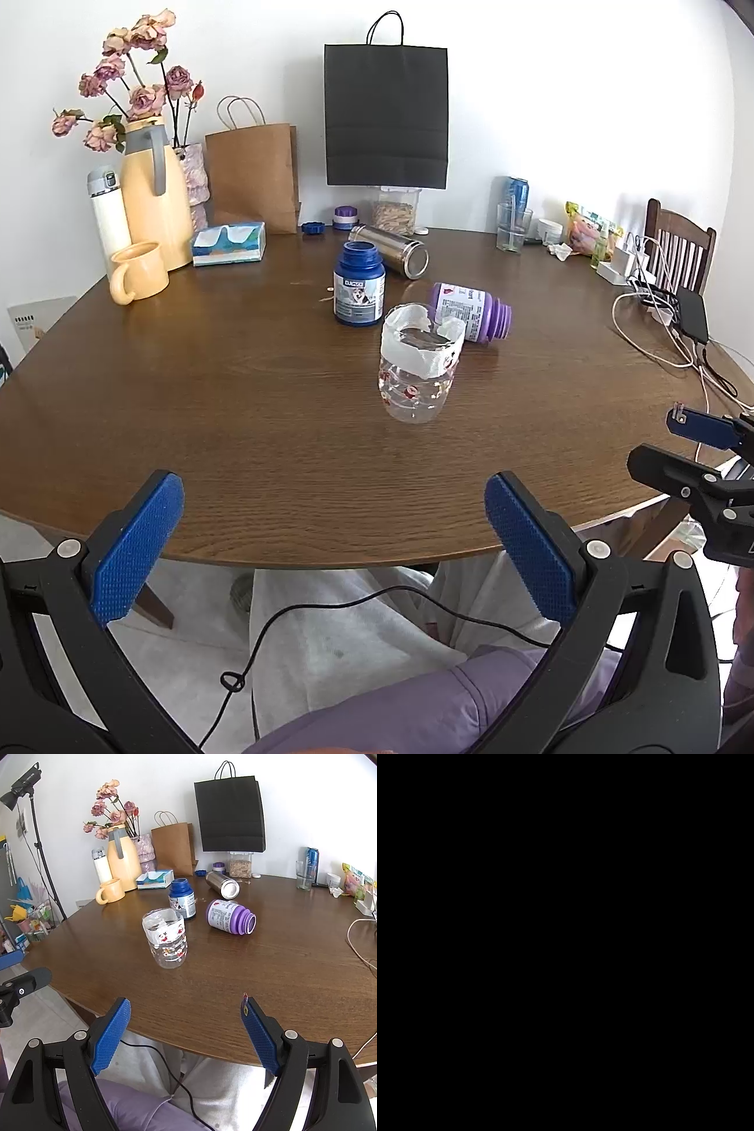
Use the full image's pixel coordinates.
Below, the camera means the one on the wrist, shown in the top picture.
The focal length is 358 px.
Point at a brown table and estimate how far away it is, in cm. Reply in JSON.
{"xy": [219, 406], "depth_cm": 33.7}
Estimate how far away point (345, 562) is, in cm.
21.7
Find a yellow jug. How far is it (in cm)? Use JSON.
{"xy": [155, 197], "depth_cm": 52.6}
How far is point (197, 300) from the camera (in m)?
0.515
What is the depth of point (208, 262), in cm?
61.9
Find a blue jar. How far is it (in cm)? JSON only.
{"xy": [359, 285], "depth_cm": 41.1}
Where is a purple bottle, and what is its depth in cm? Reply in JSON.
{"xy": [472, 312], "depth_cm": 38.4}
